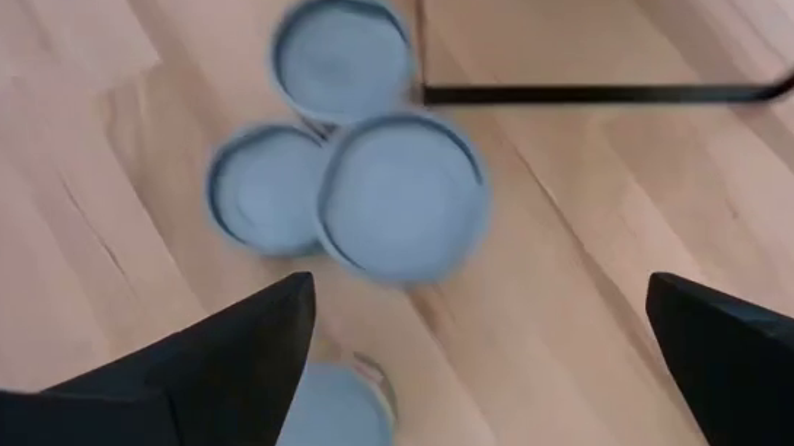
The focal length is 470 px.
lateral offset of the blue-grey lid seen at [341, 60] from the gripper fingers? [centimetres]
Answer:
5.7 left
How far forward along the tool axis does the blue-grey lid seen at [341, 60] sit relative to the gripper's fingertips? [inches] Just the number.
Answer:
5.0
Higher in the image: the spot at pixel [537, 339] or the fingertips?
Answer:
the fingertips
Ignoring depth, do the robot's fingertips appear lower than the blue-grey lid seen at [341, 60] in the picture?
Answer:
yes
